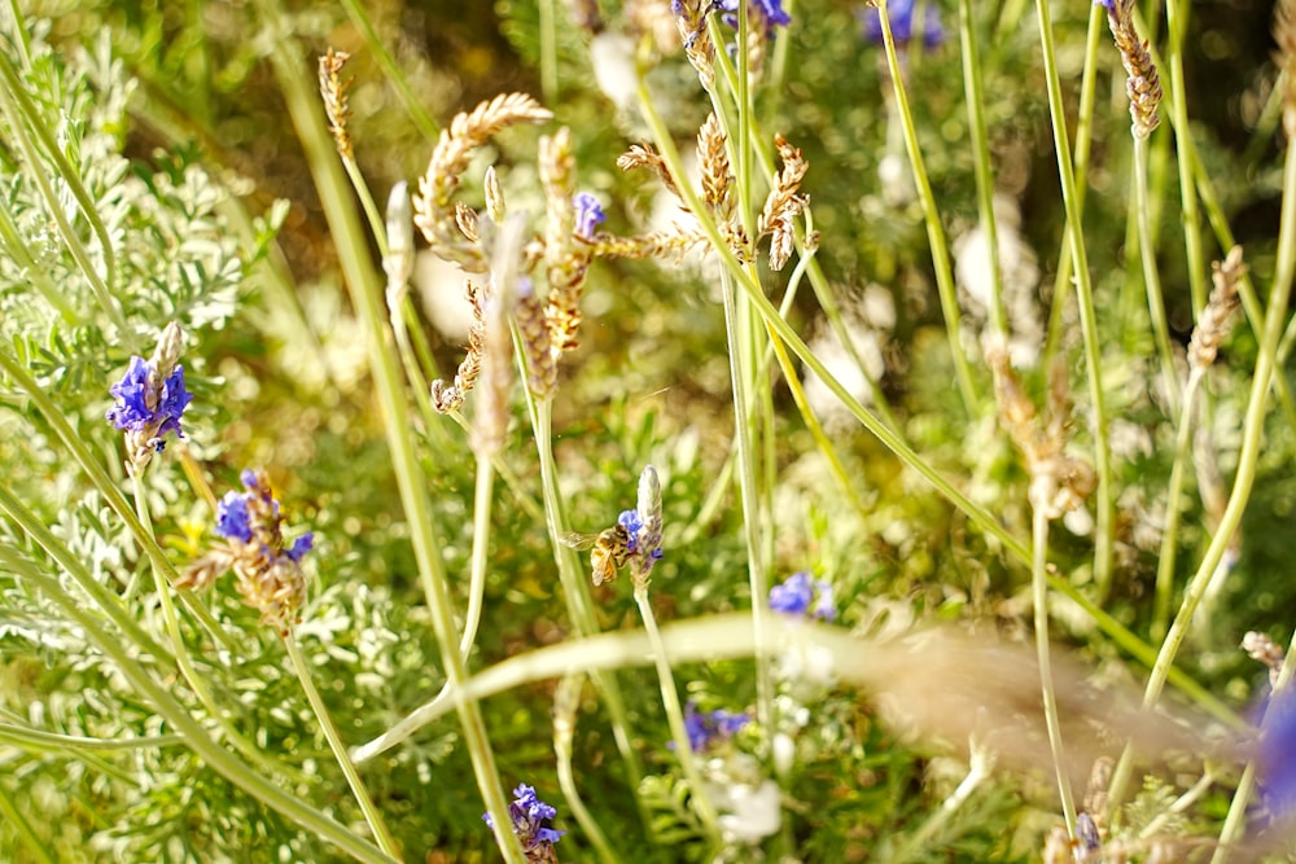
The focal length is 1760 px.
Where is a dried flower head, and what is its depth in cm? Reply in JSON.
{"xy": [454, 167], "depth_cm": 32.1}
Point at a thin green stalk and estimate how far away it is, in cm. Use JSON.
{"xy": [905, 450], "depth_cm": 38.0}
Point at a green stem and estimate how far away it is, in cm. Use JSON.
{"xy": [748, 500], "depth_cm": 41.6}
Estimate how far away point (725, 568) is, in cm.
53.7
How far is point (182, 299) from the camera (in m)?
0.495
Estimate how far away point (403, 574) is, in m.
0.551
